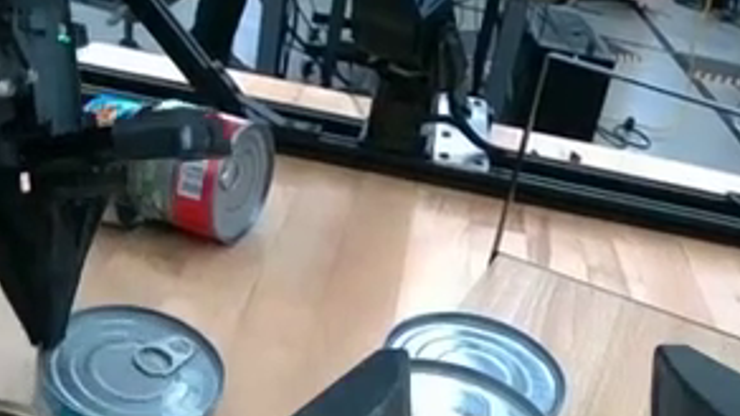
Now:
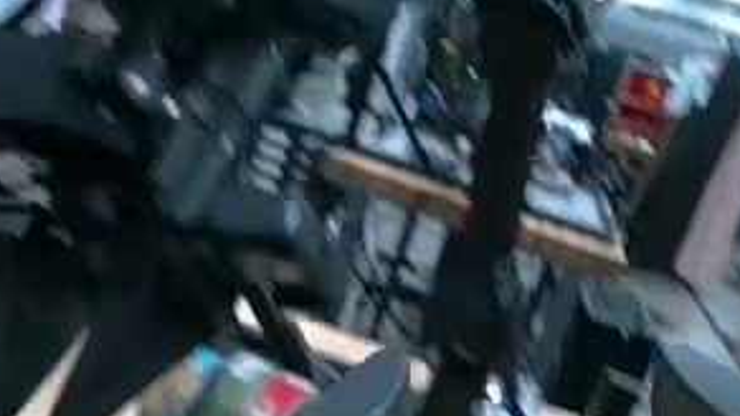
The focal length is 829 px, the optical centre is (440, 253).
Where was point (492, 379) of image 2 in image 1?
[440, 101]
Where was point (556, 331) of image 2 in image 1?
[506, 60]
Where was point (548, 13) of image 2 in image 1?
out of view
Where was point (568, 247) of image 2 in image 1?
out of view
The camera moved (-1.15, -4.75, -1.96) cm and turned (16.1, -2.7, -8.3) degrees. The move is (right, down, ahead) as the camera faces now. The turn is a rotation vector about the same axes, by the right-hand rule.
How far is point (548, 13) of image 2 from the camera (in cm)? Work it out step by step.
In image 1: out of view, so can't triangulate
Depth ≈ 57.1 cm
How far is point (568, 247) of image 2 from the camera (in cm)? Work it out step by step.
In image 1: out of view, so can't triangulate
Depth ≈ 246.3 cm
